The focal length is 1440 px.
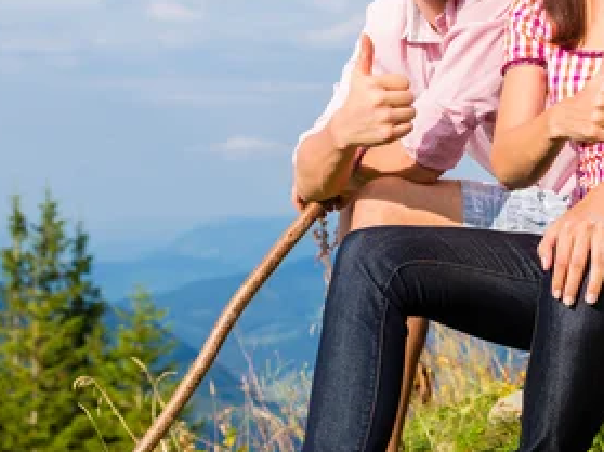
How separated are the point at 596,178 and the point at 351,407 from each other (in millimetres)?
948

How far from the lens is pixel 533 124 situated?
11.9 feet

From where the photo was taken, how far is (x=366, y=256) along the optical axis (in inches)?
137

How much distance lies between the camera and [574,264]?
3.19 metres

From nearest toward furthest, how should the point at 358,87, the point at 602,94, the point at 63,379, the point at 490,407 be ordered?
the point at 602,94, the point at 358,87, the point at 490,407, the point at 63,379

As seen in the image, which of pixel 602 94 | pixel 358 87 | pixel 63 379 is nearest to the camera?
pixel 602 94

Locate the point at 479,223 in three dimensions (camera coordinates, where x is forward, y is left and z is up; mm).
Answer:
(4677, -578, 7)

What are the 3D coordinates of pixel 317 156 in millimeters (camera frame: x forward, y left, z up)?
(4373, -46, 210)

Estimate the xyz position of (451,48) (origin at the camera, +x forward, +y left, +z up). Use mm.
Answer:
(4341, -453, 539)

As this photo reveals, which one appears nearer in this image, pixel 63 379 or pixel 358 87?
pixel 358 87

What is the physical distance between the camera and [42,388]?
139ft

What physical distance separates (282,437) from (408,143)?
282cm

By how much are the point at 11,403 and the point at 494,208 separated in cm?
3758

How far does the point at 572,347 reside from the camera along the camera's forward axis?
3226 millimetres

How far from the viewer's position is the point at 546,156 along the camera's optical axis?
143 inches

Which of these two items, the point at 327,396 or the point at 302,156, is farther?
the point at 302,156

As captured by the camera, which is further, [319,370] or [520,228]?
[520,228]

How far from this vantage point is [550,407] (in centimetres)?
329

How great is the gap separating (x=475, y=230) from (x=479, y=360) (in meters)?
3.89

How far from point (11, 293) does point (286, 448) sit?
40.7m

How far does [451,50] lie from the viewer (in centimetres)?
433

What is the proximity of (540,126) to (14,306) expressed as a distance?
142ft

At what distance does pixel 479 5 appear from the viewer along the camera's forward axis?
4350 mm
